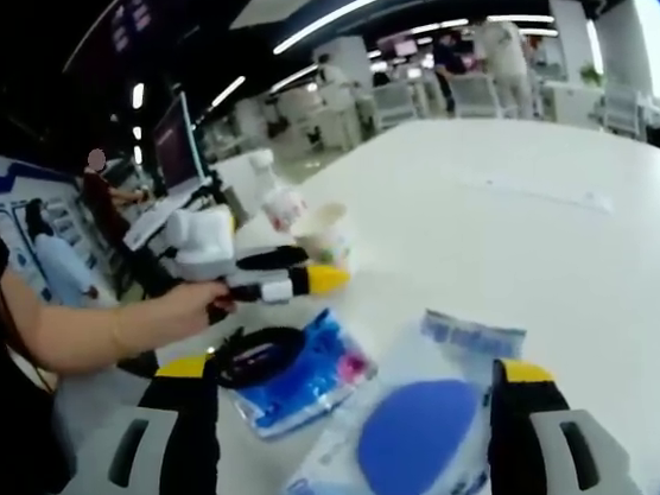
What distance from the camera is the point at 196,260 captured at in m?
0.22

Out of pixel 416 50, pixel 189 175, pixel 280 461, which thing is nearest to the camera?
pixel 280 461

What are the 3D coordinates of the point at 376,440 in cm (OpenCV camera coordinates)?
(3.2, 14.6, 14.5)

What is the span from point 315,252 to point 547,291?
0.27 meters

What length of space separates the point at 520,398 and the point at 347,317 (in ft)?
0.73

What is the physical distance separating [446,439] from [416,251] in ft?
0.78

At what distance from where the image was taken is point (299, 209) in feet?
1.14

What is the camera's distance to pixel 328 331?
0.22m

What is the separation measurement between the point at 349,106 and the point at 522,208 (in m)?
3.40

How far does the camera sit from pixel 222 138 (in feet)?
15.54

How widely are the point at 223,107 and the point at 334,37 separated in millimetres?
2699

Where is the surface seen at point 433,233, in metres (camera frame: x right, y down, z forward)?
(0.146, -0.020, 0.334)

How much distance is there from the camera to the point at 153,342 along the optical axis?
215mm

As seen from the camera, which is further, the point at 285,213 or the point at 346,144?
the point at 346,144

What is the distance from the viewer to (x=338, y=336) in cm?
21.8

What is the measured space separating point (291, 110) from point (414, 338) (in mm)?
5272

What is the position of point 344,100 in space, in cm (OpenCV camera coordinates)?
(16.8, -202.7, 303.6)

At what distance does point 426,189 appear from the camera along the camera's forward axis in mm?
439

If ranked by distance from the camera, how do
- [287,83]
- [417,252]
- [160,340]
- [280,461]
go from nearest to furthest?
[280,461], [160,340], [417,252], [287,83]

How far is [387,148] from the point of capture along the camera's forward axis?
72.1 cm

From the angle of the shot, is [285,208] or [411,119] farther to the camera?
[411,119]

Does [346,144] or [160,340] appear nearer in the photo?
[160,340]

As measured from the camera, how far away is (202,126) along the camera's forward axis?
4.55m
